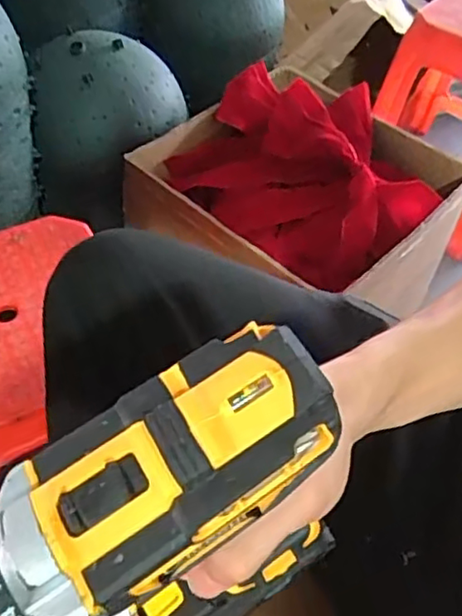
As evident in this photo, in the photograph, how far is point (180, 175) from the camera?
3.521 ft

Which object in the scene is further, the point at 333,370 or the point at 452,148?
the point at 452,148

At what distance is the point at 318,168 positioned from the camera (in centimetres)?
104.7

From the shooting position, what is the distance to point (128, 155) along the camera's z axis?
98.0 cm

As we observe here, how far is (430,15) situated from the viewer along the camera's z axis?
1230 millimetres

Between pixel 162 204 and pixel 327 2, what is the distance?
1.284 meters

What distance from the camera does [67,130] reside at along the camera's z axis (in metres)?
1.023

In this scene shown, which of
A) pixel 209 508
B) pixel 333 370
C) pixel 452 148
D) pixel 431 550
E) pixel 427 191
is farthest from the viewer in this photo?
pixel 452 148

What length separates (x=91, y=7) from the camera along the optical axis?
1.233 metres

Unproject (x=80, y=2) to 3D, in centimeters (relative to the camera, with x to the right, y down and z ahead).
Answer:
(-29.6, -60.0, 120.9)

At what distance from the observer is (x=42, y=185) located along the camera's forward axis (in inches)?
41.34

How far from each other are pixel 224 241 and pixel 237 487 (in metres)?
0.791

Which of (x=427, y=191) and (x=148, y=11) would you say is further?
(x=148, y=11)

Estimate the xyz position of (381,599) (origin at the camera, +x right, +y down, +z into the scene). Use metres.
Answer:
(0.104, 0.199, 0.440)

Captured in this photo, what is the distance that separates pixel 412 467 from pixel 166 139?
712mm

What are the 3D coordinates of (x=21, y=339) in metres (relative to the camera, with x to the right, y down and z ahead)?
(-0.235, 0.034, 0.727)

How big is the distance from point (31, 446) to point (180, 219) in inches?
17.22

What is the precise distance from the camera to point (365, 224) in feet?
3.122

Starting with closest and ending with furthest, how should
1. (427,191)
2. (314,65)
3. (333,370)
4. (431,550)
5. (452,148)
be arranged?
(333,370)
(431,550)
(427,191)
(314,65)
(452,148)

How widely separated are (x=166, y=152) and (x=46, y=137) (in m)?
0.192

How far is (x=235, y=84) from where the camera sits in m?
1.055

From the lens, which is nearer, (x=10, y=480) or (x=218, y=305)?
(x=10, y=480)

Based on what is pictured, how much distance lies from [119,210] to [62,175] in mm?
119
